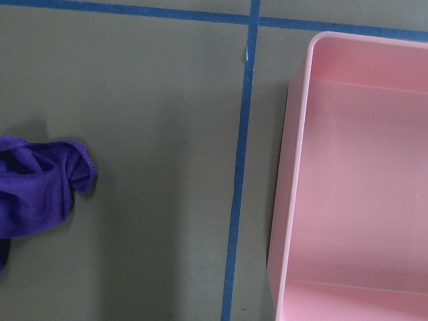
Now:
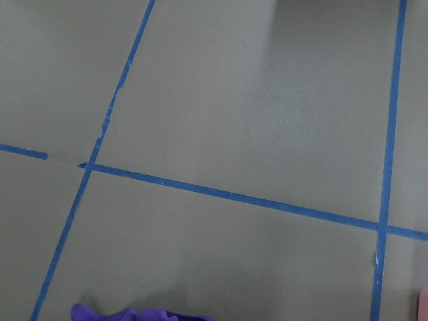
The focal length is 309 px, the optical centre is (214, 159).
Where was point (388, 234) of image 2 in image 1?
[259, 26]
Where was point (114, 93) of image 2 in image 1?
out of view
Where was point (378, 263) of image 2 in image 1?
[248, 59]
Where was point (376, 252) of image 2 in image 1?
[247, 48]
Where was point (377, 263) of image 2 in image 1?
[247, 59]
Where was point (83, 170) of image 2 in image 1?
out of view
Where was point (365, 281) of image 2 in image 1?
[235, 80]
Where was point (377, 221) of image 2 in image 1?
[248, 13]
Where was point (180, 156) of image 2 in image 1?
out of view
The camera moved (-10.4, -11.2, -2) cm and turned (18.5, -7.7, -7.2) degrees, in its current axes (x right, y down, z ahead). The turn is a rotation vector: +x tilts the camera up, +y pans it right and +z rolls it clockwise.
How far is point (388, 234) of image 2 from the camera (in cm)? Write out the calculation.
Match in image 1: (259, 26)
Lens distortion: small
Without the rotation = (259, 26) rotated by (-18.5, 7.7, 7.2) degrees = (307, 139)
Shift in y = 139 - 234 = -95 px
Pixels from centre = 139 - 159 = -20 px
Depth = (focal length * move down - pixels from centre * move ahead) / shift = (309 * (-11.2) - (-20) * (-2)) / (-95) = (-3460.8 - 40) / (-95) = -3500.8 / (-95) = 36.9 cm
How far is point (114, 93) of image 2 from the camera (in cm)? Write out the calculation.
Match in image 1: out of view, so can't triangulate
Estimated depth ≈ 48.0 cm
